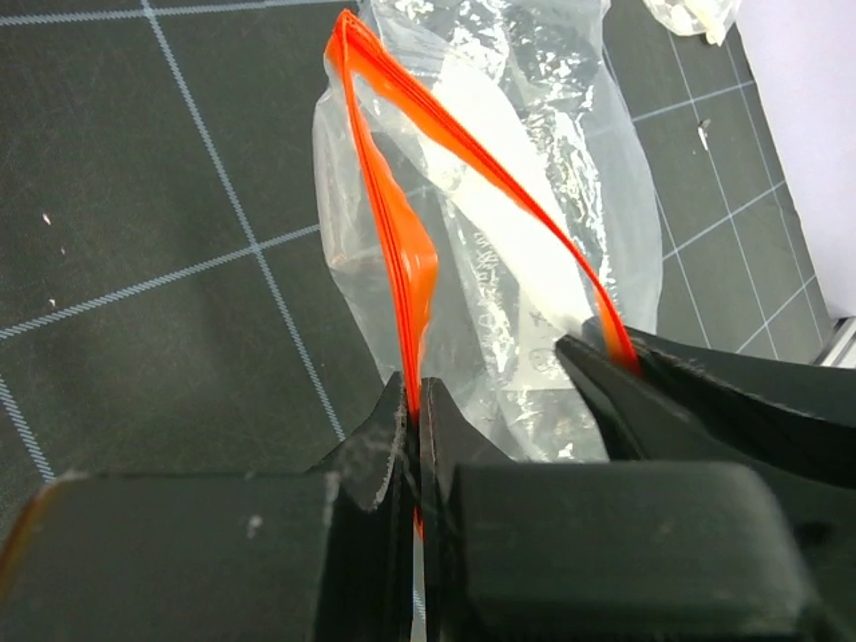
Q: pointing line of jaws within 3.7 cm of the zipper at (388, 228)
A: No
